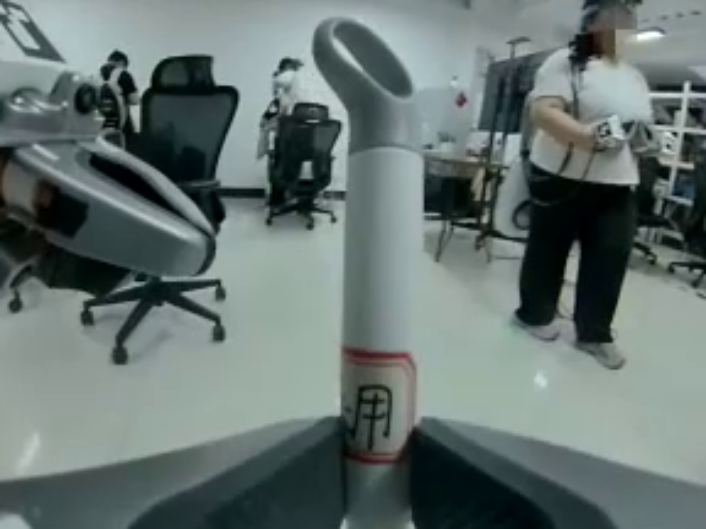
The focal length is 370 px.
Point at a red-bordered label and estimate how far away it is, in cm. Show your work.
Position in the image: (376, 378)
Endpoints: (344, 406), (415, 406)
Size in the image = 415 - 344 = 71 px
True size ≈ 2.1 cm
Depth = focal length * true size / size in the image = 370 * 2.1 / 71 = 10.9 cm
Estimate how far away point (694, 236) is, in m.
2.594
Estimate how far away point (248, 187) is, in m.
3.938
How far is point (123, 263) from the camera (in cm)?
15.8
